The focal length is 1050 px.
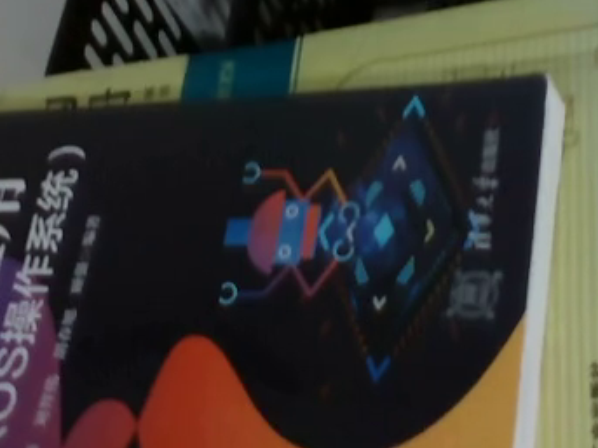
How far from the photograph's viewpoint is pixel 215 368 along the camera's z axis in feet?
0.96

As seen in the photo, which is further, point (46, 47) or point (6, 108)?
point (46, 47)

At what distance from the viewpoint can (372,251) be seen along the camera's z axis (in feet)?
0.92

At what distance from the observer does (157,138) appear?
33.8 centimetres

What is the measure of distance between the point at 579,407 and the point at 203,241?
0.387 feet

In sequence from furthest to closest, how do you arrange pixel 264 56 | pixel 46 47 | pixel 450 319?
pixel 46 47 → pixel 264 56 → pixel 450 319

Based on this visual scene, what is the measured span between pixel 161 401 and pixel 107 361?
0.03m

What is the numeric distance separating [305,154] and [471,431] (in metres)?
0.10

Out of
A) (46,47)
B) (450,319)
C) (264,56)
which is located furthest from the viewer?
(46,47)

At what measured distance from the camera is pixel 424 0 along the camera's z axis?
1.608ft

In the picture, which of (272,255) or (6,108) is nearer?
(272,255)

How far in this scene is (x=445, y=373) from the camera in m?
0.26

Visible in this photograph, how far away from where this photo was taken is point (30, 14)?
61.3cm

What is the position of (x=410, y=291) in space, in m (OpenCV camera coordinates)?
(0.029, 0.018, 0.270)

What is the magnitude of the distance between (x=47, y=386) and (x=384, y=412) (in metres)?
0.12

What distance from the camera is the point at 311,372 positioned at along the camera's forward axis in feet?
0.91

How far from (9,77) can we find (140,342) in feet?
1.09

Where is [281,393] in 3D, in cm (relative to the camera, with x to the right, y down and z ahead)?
(-0.5, 4.5, 28.0)

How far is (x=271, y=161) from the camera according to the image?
310 mm

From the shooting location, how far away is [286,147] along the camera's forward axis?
0.31 m

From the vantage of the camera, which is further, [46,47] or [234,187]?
[46,47]

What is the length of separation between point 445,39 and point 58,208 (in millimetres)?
136

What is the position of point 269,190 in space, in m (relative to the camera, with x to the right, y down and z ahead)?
(-0.009, -0.010, 0.307)
